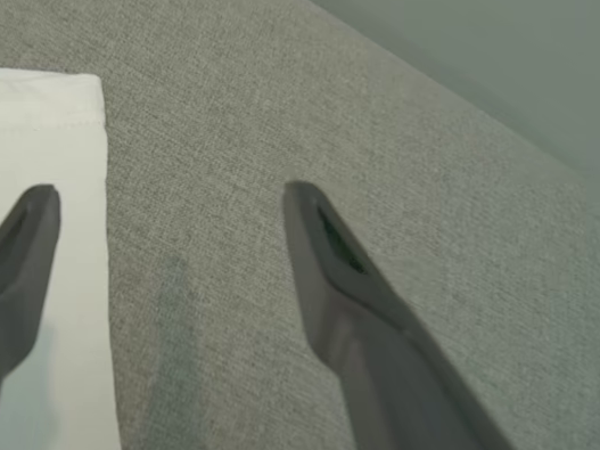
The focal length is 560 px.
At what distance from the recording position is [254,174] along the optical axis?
0.670 feet

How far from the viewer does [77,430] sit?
0.152 meters

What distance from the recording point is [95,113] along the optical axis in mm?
172

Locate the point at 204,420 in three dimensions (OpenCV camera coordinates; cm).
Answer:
(-2.9, 5.8, 17.4)

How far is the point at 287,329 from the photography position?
7.78 inches

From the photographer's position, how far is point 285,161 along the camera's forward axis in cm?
21.4

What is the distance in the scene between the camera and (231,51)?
0.213 metres

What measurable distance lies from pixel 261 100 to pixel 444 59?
0.442m

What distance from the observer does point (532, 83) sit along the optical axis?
2.037 feet

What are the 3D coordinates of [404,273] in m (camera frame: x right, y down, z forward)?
(0.038, 0.018, 0.234)

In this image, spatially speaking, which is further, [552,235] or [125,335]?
[552,235]

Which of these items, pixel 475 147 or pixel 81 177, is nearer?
pixel 81 177

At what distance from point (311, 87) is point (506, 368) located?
0.133 meters

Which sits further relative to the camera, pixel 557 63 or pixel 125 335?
pixel 557 63

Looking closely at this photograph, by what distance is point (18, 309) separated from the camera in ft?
0.260

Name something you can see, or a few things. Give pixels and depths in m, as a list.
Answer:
- grey cushion (169, 315): 0.174 m

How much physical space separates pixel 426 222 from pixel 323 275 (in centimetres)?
16.4

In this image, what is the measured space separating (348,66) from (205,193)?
0.098m
